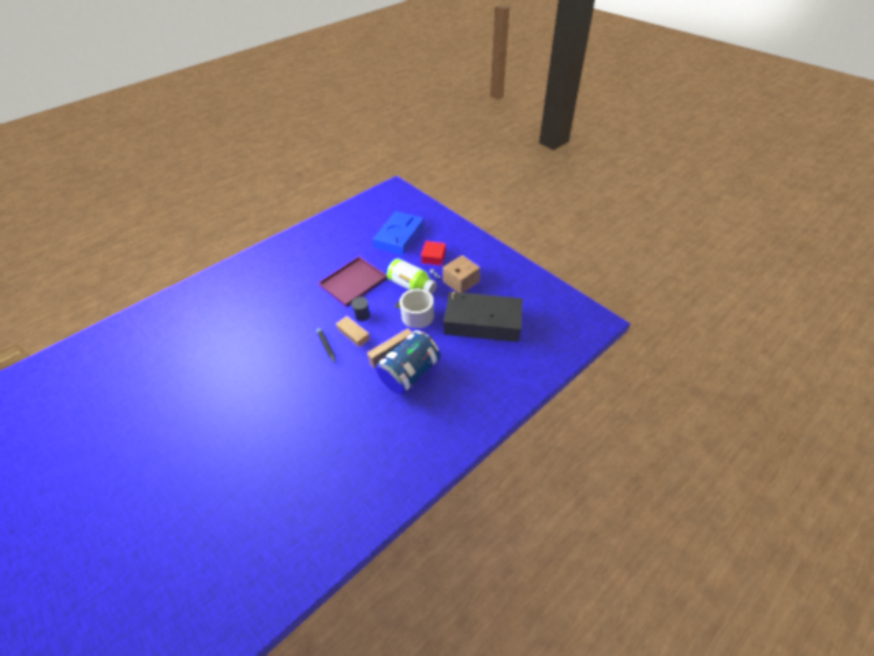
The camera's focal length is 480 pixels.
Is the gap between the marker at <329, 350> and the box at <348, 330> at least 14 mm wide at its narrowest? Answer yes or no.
Yes.

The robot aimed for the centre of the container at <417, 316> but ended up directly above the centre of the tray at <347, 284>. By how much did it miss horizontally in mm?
191

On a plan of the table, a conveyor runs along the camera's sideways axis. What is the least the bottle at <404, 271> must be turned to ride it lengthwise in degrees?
36

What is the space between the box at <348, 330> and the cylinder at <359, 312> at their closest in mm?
15

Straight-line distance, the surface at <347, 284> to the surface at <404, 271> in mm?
148

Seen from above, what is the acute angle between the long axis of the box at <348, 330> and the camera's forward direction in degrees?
44

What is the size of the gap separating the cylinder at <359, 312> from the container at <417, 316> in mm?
70

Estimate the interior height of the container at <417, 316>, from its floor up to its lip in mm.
46

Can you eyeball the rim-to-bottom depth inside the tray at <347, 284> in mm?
12

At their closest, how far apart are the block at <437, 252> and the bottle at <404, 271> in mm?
47

